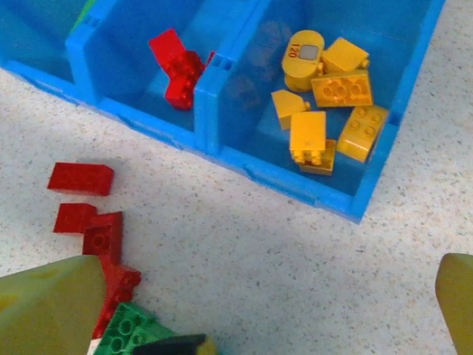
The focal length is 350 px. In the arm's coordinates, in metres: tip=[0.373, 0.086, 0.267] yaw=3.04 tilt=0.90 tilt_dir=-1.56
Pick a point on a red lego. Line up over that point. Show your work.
Red lego: pixel (88, 179)
Going straight down, the gripper lands at: (307, 294)
Gap right in the image ≈ -0.230 m
Gap up in the image ≈ 0.115 m
Image right, in the arm's axes = (cos(yaw), sin(yaw)) = (cos(3.04), sin(3.04)) = (-0.995, 0.101)
Image up, in the arm's axes = (-sin(yaw), cos(yaw)) = (-0.101, -0.995)
Move = gap right × image right + gap up × image up = -0.230 × (-0.995, 0.101) + 0.115 × (-0.101, -0.995) = (0.217, -0.138) m
New position = tip + move = (0.373, 0.086) + (0.217, -0.138) = (0.590, -0.052) m
Length of the move = √(0.217² + (-0.138)²) = 0.257 m
Lined up before the move (within 0.02 m)? 0.257 ≥ 0.02, so no
